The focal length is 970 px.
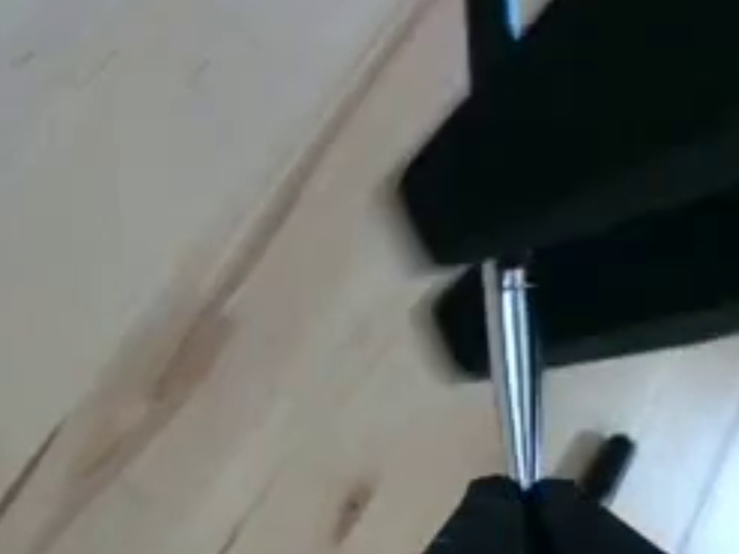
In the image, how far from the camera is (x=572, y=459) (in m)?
0.34

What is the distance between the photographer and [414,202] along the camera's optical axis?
0.353ft

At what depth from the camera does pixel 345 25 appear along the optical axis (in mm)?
299

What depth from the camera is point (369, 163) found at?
30.0 cm

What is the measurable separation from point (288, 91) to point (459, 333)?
6.68 inches

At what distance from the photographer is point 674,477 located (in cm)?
36.8

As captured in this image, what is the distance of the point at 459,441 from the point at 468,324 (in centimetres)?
18.6

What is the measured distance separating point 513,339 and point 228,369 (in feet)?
0.53

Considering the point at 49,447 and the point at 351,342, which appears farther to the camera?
the point at 351,342

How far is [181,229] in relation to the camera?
0.26 metres

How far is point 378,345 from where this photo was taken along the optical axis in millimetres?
296

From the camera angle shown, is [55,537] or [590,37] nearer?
[590,37]

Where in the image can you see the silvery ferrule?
(510,417)

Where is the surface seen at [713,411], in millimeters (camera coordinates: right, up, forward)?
(141, -55, 384)

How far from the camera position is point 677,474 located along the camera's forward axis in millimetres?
369

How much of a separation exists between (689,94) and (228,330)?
190mm

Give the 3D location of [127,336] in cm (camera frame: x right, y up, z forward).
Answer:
(-6.1, -1.6, 25.3)

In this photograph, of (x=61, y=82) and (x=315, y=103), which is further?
(x=315, y=103)
